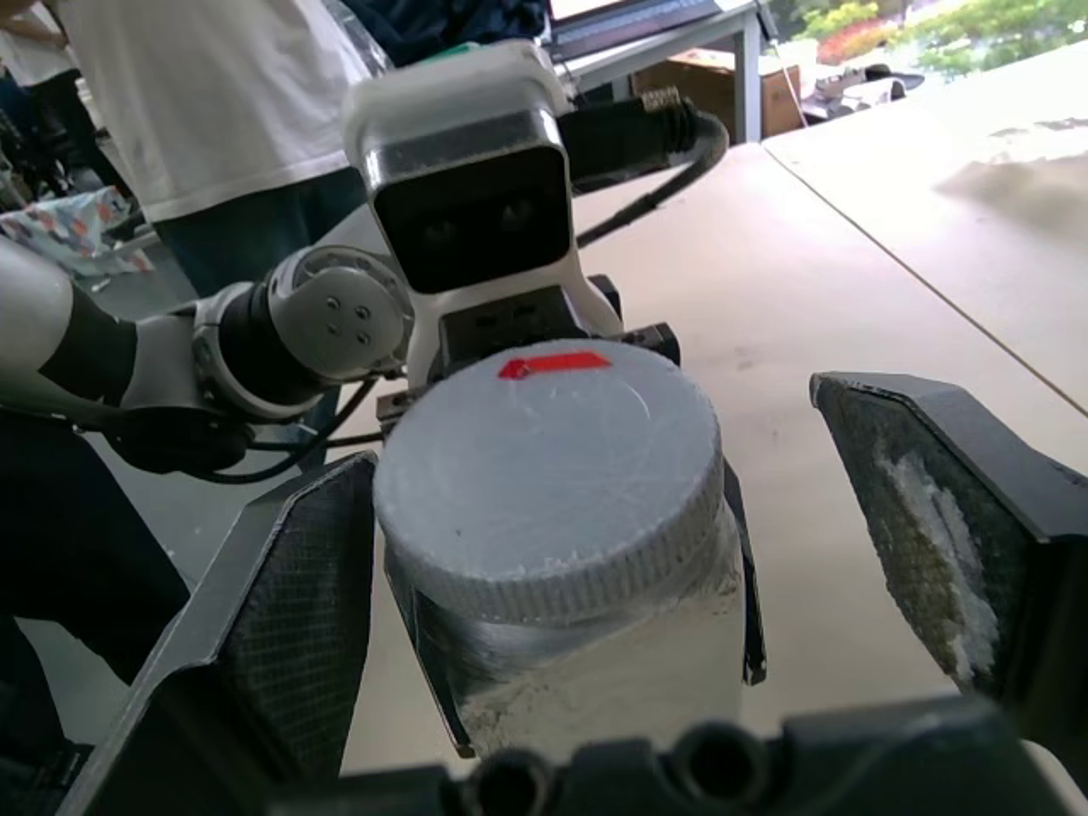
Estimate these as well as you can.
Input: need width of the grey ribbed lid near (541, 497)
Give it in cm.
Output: 4.4
